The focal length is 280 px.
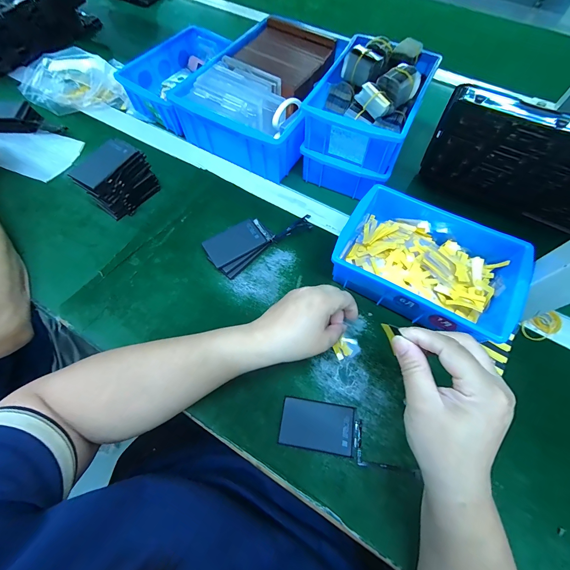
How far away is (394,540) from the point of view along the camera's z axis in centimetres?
26.1

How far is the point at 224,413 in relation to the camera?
1.004ft

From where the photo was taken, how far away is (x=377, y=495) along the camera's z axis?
0.275 metres

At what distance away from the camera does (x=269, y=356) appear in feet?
0.888

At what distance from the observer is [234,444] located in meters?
0.295

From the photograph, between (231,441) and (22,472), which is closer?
(22,472)

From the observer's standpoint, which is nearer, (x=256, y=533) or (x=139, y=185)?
(x=256, y=533)

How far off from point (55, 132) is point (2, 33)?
0.805ft

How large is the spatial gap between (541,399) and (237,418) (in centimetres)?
33.7

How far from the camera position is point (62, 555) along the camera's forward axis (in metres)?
0.163

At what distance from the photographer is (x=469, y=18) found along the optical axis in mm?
642

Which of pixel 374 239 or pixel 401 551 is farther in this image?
pixel 374 239

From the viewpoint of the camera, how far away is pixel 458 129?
295 millimetres

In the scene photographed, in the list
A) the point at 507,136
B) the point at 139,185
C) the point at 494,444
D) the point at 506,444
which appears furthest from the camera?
the point at 139,185

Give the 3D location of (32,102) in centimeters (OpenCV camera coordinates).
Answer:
(-45.8, -33.3, 51.1)

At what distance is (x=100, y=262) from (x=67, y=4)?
66.5 centimetres

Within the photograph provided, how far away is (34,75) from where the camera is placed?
20.08 inches

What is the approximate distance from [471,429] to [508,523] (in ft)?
0.650

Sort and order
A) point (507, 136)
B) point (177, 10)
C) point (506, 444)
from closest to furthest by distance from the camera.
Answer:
point (507, 136) → point (506, 444) → point (177, 10)

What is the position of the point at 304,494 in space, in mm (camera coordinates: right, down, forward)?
(19, 207, 275)

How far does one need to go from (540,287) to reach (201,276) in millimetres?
389

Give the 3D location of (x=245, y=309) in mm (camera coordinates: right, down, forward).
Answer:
(-51, 31, 362)

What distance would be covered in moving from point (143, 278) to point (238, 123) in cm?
25.4
